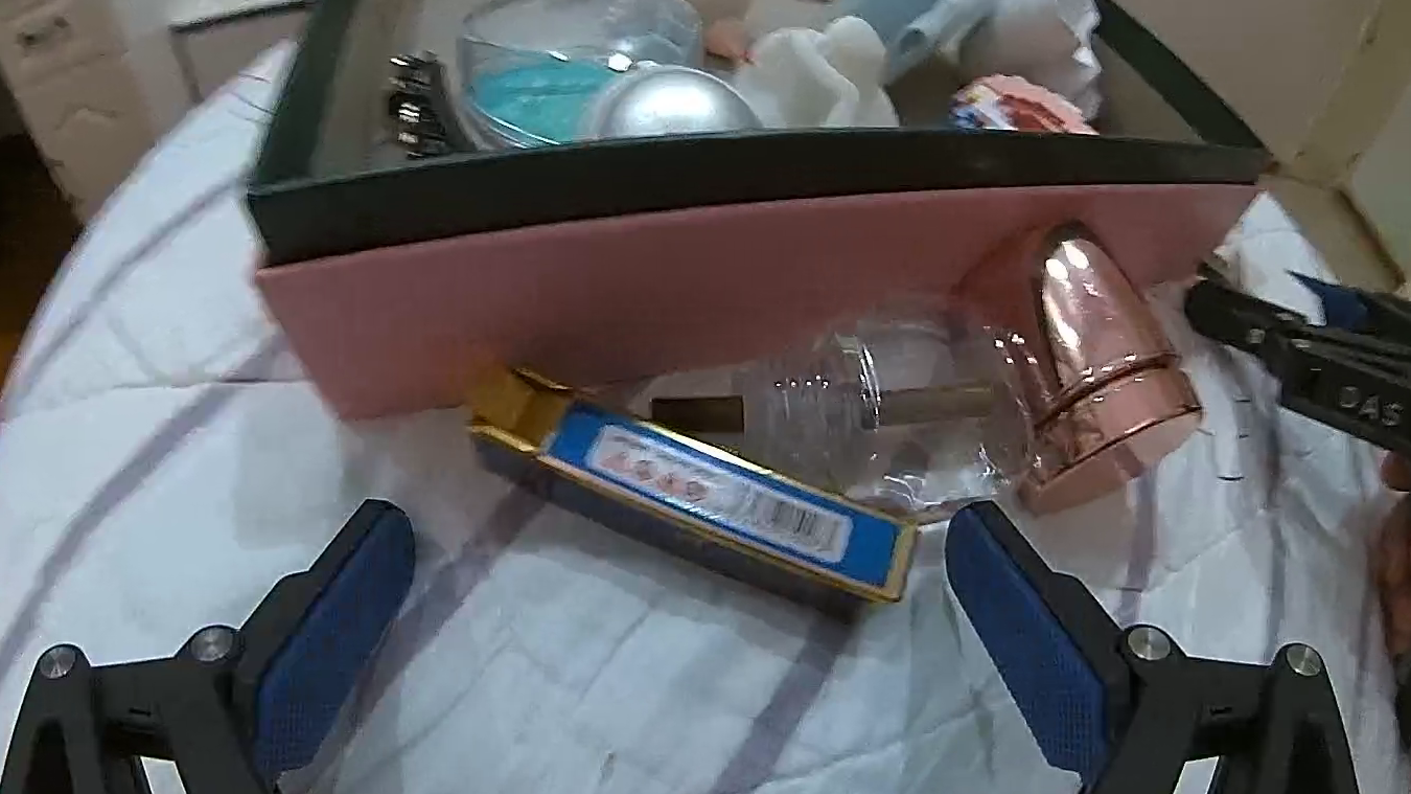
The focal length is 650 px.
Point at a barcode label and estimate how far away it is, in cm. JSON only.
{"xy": [669, 474], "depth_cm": 10.5}
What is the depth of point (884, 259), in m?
0.12
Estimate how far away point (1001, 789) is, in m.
0.09
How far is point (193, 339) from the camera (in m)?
0.12
